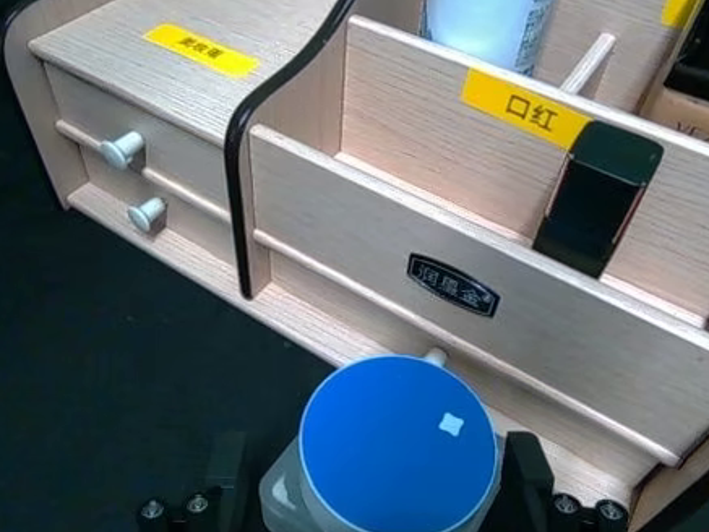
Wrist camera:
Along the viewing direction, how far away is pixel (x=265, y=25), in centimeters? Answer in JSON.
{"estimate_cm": 26.1}
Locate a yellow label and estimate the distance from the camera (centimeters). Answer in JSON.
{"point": [532, 111], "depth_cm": 20.6}
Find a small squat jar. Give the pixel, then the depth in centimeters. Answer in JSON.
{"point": [398, 453], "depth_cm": 17.1}
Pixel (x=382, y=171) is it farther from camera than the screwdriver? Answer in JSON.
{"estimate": null}
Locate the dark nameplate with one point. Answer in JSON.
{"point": [451, 286]}
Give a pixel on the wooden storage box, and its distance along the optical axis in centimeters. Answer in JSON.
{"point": [367, 226], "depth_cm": 19.9}
